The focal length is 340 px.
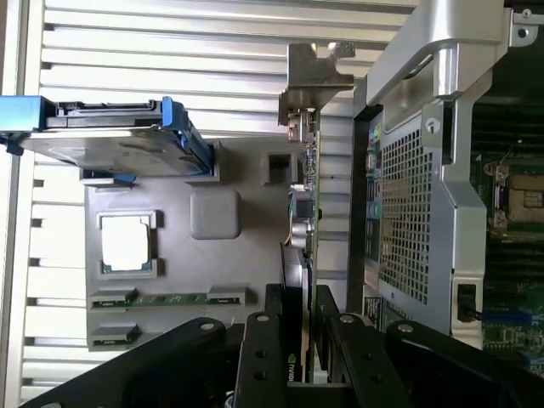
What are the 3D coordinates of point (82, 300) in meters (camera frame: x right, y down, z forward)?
(-0.190, 0.093, 0.334)

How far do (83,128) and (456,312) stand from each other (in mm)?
222

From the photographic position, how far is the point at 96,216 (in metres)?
0.321

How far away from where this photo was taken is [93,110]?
0.182 m

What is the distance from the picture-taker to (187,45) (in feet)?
1.118

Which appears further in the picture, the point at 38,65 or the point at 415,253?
the point at 38,65

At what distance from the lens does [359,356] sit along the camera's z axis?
86mm

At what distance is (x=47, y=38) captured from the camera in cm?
33.7

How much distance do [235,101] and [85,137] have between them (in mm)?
185

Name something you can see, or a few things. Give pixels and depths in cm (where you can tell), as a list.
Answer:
- gpu (304, 212)
- case wall (409, 212): 22.9 cm

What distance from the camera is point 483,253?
17.2cm

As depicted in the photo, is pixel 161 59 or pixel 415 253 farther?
pixel 161 59

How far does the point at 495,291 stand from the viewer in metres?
0.322

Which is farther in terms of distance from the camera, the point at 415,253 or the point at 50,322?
the point at 50,322

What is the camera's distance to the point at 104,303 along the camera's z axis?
0.306 meters

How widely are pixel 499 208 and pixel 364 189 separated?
133mm

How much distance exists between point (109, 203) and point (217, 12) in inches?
8.81

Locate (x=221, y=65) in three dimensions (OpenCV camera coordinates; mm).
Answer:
(-51, -146, 342)
